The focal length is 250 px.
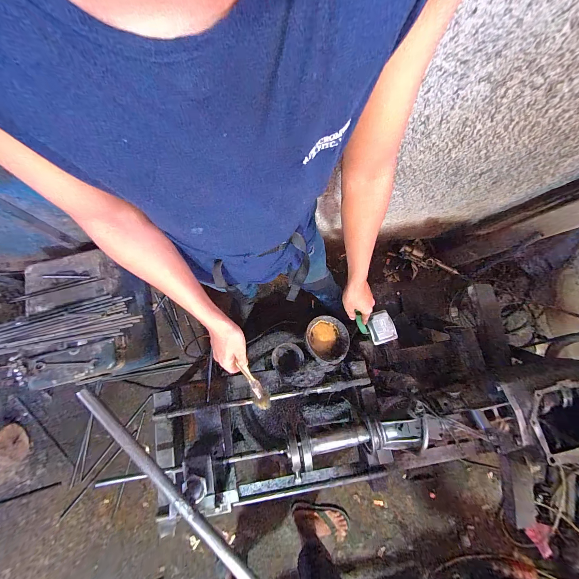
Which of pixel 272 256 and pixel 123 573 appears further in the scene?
pixel 123 573

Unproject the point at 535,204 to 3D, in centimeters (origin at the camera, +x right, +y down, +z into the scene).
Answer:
(114.0, -39.3, 116.9)

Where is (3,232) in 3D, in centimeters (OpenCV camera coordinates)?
(-114.9, -22.7, 100.7)

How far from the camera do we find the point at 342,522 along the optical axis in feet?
3.731

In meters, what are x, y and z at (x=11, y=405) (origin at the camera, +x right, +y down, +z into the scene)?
(-1.339, 0.559, 1.198)

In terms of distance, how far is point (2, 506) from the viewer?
3.686ft

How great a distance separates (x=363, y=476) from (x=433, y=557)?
106.7 centimetres

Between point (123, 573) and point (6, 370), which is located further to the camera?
point (6, 370)

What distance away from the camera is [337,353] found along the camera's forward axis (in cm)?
68.5

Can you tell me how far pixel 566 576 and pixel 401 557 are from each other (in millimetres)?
680

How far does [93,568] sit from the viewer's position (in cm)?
109.1

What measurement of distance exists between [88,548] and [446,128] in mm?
2119

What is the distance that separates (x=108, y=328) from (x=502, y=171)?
154.4 cm

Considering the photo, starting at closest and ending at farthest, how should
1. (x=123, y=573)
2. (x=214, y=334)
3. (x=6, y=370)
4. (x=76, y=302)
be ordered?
(x=214, y=334), (x=76, y=302), (x=123, y=573), (x=6, y=370)

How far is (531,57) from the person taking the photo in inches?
21.51

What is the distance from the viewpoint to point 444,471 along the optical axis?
1192mm

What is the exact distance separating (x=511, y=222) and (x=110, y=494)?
2.317 meters

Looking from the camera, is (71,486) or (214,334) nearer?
(214,334)

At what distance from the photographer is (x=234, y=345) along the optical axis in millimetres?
475

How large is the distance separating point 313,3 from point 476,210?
1.403m

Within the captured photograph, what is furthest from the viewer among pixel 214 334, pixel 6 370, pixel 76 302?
pixel 6 370

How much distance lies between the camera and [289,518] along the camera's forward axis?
44.54 inches

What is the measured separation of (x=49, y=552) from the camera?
109.7cm
